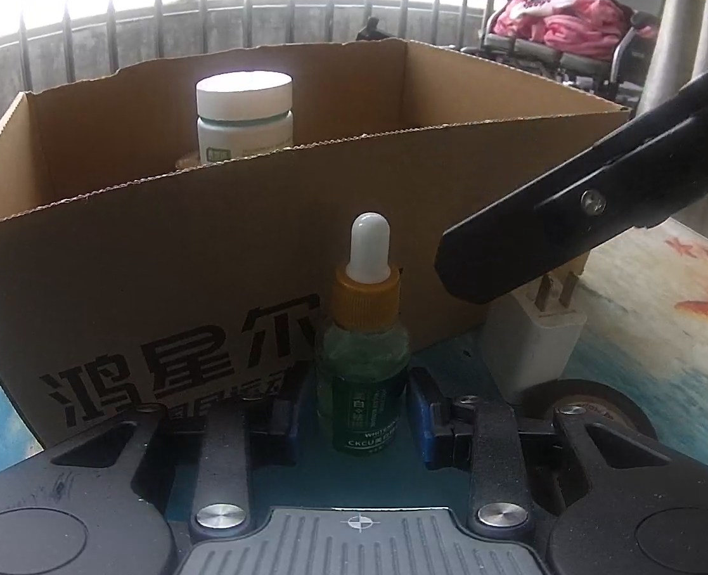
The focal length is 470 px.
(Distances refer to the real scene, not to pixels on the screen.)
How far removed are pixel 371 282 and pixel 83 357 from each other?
0.085 metres

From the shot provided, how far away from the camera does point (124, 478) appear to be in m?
0.067

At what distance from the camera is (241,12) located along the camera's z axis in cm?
130.6

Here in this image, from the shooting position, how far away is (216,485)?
0.229ft

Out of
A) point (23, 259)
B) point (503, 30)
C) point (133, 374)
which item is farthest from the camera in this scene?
point (503, 30)

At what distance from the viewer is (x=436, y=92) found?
0.338 meters

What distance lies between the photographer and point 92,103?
0.250 m

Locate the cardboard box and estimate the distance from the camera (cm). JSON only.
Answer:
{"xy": [139, 281], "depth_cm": 11.7}

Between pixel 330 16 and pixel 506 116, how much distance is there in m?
1.422

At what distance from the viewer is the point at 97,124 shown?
0.848 feet

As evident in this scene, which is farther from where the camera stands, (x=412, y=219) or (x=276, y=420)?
(x=412, y=219)

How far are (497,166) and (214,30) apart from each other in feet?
4.806

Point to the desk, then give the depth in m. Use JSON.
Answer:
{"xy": [677, 368], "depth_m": 0.208}

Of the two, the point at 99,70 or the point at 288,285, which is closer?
the point at 288,285

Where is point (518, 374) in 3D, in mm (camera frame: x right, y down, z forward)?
(69, 37, 187)

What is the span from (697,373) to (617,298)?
0.072m

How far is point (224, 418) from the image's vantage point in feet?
0.316

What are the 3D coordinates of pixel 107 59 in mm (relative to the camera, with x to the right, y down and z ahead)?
(-767, -699, 1189)

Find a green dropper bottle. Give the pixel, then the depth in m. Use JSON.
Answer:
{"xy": [362, 349], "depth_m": 0.127}

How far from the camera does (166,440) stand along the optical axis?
0.299ft
